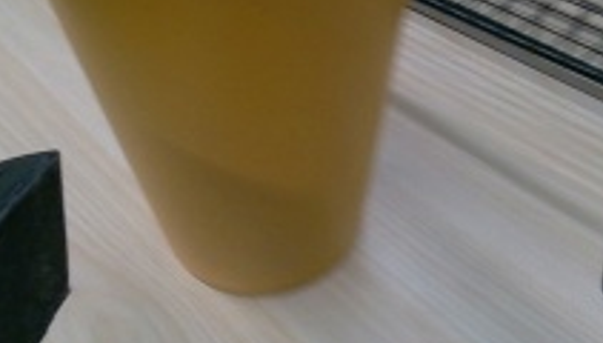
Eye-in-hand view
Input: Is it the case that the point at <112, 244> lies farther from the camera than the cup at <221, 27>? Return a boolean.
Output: True
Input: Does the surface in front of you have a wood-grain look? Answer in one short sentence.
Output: Yes, the surface has a light wood-grain look.
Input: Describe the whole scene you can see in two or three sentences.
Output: A yellowish-brown, cup-like container that narrows toward its base stands on a pale wood-grain surface. A dark gripper finger shows at the left edge, and part of a dark-edged grid or mesh is visible in the top right corner.
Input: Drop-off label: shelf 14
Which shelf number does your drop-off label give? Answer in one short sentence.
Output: The label gives shelf 14.
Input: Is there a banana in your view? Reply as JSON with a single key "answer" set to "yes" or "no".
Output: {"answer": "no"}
